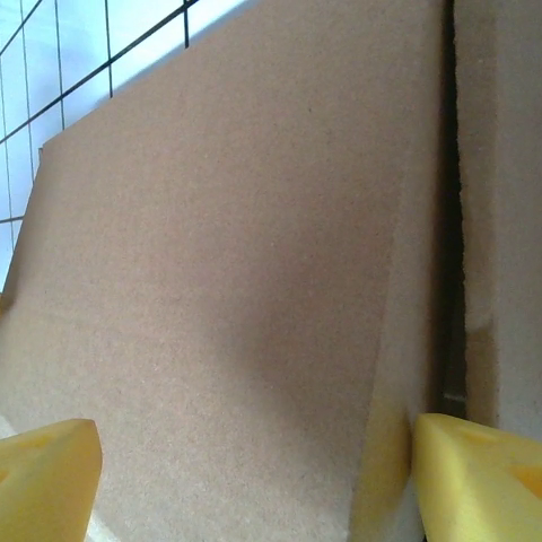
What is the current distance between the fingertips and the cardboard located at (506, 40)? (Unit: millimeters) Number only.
104
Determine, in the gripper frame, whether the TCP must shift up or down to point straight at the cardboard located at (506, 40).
up
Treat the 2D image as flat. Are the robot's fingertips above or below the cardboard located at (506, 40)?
below
